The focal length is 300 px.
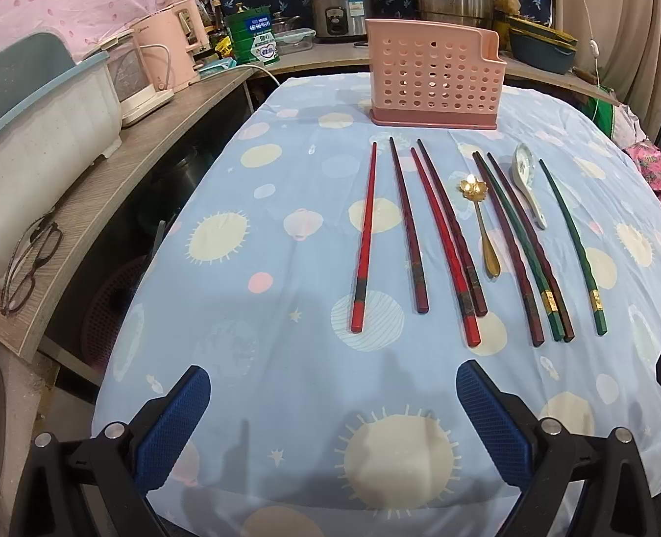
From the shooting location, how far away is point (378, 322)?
195 mm

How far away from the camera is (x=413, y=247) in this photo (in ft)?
0.743

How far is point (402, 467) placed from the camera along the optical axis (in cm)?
13.5

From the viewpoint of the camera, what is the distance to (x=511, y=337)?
173mm

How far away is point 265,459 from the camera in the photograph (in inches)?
5.78

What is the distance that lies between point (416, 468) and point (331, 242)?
0.579 feet

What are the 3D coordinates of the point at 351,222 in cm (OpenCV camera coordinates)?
(1.8, -4.0, 25.6)

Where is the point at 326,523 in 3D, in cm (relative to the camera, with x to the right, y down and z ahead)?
(-0.2, 13.8, 12.0)

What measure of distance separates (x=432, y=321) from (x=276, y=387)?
11.0 centimetres

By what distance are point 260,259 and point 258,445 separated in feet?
0.469

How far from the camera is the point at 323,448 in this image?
0.487 feet

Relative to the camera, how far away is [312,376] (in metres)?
0.177

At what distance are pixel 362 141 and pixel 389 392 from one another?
286 millimetres

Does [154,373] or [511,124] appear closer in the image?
[154,373]

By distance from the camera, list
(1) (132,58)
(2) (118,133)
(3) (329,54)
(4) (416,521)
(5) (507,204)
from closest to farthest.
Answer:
1. (4) (416,521)
2. (5) (507,204)
3. (2) (118,133)
4. (1) (132,58)
5. (3) (329,54)

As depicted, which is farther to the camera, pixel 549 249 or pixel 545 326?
pixel 549 249

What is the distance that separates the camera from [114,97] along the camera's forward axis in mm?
347

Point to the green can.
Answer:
[256,39]
